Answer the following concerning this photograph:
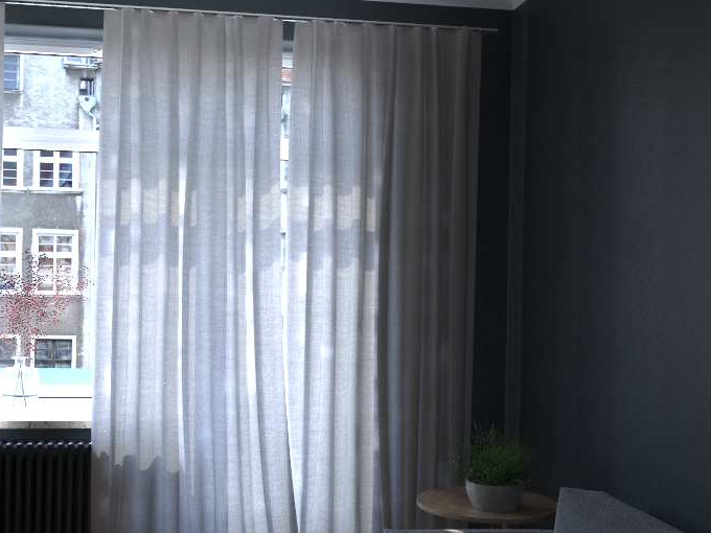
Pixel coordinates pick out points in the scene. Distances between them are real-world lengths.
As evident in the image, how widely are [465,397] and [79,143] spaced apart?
2303 mm

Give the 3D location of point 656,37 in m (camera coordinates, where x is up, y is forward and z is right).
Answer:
(0.83, 3.39, 1.08)

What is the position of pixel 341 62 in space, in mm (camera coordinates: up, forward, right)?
(979, 4452, -69)

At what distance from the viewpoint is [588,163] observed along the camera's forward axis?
392 cm

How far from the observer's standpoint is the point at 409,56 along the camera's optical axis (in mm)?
4559

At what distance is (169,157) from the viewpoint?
4298 millimetres

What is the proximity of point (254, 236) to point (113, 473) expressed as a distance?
4.18 ft

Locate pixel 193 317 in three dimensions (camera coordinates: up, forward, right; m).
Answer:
(-0.24, 4.30, -0.75)

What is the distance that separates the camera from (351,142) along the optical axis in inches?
177

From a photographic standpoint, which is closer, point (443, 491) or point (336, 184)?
point (443, 491)

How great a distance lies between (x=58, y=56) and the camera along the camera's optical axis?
15.2 ft

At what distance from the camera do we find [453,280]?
179 inches

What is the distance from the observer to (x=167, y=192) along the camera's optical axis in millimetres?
4328

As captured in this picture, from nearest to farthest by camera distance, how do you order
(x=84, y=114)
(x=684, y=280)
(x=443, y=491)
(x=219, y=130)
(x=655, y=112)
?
(x=684, y=280) → (x=655, y=112) → (x=443, y=491) → (x=219, y=130) → (x=84, y=114)

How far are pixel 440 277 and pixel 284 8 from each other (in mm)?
1545

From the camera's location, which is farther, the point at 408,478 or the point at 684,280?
the point at 408,478

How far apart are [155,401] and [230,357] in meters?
0.41

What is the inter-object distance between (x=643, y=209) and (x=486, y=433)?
1.75 meters

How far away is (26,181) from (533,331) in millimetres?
2606

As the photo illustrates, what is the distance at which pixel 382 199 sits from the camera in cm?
448

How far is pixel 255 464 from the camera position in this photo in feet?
14.4

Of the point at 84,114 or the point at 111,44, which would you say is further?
the point at 84,114

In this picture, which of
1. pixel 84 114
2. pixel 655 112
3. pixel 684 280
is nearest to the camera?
pixel 684 280
